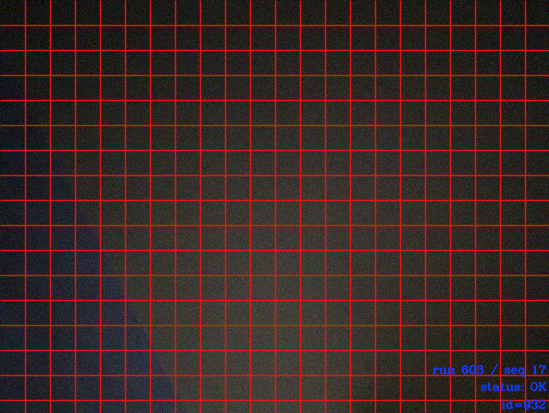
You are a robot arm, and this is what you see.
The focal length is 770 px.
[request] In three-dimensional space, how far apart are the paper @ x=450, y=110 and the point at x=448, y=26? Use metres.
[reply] 0.008 meters.
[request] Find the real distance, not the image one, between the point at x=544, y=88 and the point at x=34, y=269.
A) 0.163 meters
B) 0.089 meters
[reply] B)
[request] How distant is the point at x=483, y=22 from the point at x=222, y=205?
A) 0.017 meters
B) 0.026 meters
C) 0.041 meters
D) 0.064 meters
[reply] C)
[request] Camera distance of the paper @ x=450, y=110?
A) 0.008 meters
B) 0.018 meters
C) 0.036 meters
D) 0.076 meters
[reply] D)
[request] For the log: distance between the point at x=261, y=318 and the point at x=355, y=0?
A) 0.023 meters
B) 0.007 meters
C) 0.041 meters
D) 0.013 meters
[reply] C)
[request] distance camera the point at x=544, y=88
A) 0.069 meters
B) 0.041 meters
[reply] A)
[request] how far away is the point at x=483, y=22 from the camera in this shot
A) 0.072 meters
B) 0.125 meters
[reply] A)
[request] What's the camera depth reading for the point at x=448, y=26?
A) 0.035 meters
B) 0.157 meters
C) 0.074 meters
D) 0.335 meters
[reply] C)
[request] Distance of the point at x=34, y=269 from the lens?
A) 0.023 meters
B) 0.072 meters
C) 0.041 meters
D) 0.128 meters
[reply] D)
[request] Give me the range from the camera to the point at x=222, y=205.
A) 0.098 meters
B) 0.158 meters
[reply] A)
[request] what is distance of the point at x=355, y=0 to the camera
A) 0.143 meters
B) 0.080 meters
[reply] B)
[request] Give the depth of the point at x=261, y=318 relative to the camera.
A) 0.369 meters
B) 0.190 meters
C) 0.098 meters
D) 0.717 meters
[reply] C)
